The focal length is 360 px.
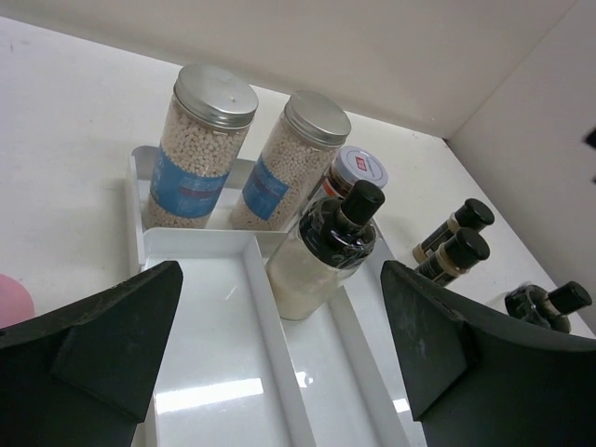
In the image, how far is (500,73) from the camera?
2.509 ft

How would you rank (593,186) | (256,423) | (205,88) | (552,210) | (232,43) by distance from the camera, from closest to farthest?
1. (205,88)
2. (256,423)
3. (232,43)
4. (593,186)
5. (552,210)

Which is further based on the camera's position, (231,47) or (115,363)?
(231,47)

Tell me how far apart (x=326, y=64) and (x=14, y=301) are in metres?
0.616

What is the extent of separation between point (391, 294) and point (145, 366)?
0.088 meters

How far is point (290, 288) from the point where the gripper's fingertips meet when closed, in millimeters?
163

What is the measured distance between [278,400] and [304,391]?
25 millimetres

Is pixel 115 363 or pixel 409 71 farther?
pixel 409 71

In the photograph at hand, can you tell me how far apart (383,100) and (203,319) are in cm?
61.7

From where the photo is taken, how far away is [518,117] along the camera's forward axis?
2.487 ft

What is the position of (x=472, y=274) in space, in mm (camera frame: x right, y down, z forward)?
(267, 67, 531)

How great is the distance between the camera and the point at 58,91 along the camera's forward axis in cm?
39.5

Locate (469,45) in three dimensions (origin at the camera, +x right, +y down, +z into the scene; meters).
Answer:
(0.342, -0.352, 0.689)

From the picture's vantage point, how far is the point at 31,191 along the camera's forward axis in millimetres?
307

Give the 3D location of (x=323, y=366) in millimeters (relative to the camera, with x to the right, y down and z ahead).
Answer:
(29, 122, 322)

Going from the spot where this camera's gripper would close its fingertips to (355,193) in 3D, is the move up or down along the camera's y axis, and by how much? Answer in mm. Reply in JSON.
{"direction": "up", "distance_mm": 42}

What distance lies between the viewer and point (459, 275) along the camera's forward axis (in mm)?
387

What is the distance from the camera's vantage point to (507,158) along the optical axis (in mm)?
774

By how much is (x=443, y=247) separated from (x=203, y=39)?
18.22 inches

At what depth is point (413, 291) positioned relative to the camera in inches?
4.36

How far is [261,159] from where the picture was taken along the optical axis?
0.328 m

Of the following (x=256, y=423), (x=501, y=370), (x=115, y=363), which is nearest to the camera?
(x=501, y=370)

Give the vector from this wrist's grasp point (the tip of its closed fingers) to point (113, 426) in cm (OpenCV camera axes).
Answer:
(-4.3, 3.6, -5.4)

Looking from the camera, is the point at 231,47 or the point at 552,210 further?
the point at 552,210

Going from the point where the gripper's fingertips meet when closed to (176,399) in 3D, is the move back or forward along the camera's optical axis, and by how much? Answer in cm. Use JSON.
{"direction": "forward", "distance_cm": 10.5}

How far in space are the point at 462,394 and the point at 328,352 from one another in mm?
267

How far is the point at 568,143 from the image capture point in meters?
0.675
